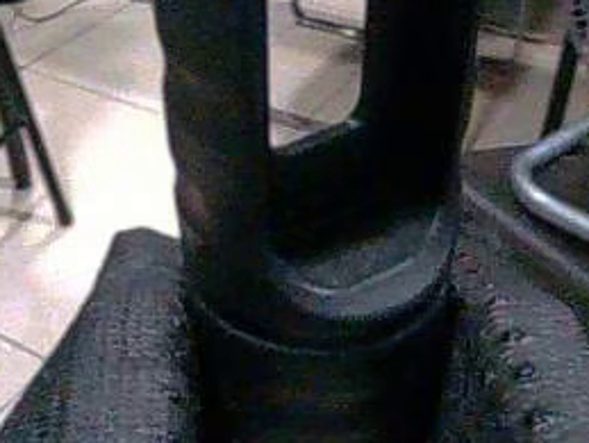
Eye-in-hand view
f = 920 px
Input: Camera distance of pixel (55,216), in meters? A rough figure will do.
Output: Somewhere near 1.29 m.
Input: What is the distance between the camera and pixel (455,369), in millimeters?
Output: 83 mm or so.
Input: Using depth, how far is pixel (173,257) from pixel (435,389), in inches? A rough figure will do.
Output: Straight line: 1 in.
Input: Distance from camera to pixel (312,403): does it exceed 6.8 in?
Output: no
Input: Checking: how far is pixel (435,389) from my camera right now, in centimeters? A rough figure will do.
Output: Looks like 9 cm.
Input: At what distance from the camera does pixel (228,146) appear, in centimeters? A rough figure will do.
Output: Roughly 7 cm from the viewpoint.
